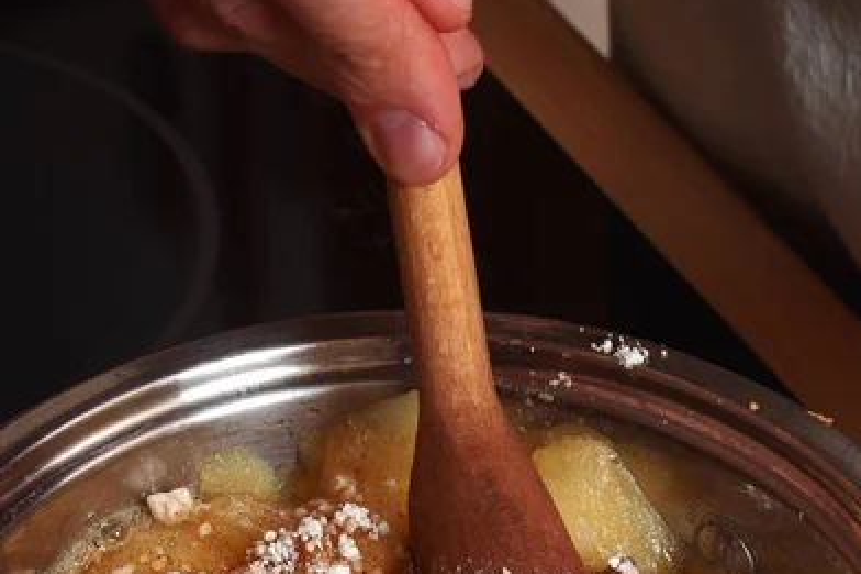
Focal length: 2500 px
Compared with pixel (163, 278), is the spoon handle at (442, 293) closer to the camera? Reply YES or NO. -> YES
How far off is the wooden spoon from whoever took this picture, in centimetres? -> 51.5
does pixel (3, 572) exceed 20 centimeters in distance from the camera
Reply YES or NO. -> YES
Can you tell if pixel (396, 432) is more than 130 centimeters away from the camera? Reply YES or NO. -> NO
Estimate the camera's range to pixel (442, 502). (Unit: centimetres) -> 52.2
